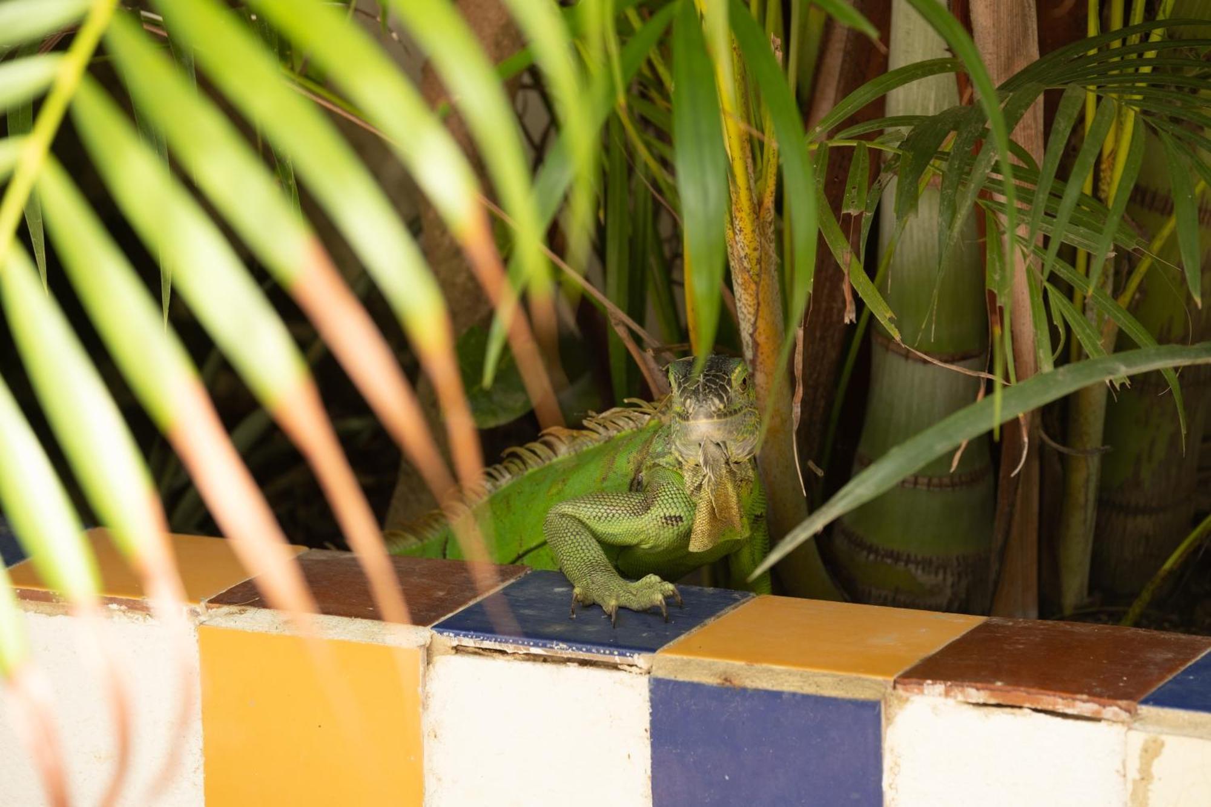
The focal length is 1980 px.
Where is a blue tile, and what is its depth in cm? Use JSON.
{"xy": [588, 624], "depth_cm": 93.6}
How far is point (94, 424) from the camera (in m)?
0.534
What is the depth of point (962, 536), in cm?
115.1
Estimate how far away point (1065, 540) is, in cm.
118.6
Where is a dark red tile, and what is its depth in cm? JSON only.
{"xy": [353, 588], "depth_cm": 99.6}
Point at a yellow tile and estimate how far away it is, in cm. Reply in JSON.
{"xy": [822, 637], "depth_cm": 90.0}
